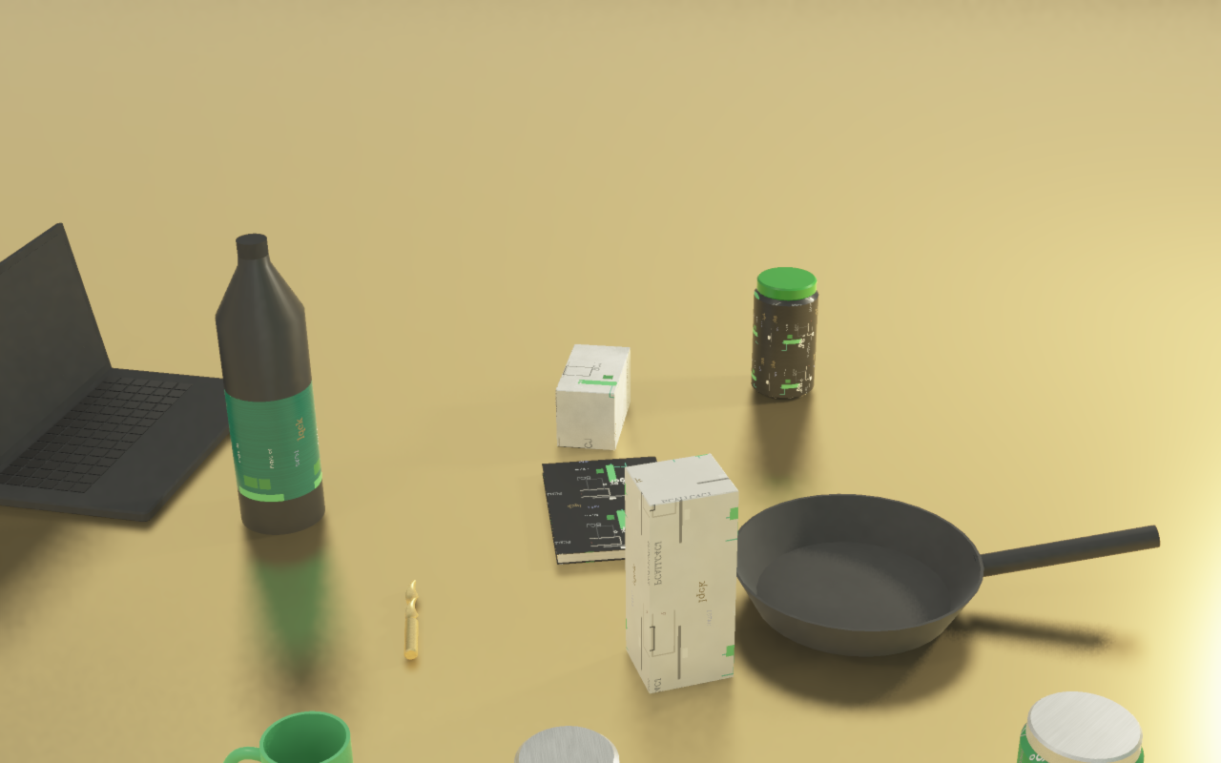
What's the difference between how far the bottle at (269, 396) is and how far the box at (680, 571) is from the camera?
a) 0.22 meters
b) 0.93 meters
c) 0.11 meters
d) 0.45 meters
=> a)
In three-dimensional space, how far apart are the box at (680, 571) and the bottle at (269, 396)?
a) 0.11 meters
b) 0.48 meters
c) 0.18 meters
d) 0.30 meters
=> b)
Estimate how far from the lens the pan at (881, 569) is.
a) 1.59 meters
b) 0.79 meters
=> a)
Depth order question: does the point at (654, 5) come after the point at (570, 347) going away from the camera?
a) Yes
b) No
=> a)
How far back from the lens is the laptop at (86, 404)?
a) 1.91 meters
b) 3.83 meters
=> a)
I want to know how far the point at (26, 388) is from the camera.
a) 1.84 meters
b) 2.87 meters
c) 1.17 meters
=> a)
What's the camera's distance to the point at (383, 741)?
a) 2.90 meters
b) 6.14 meters
c) 0.65 meters
d) 1.37 meters
=> d)
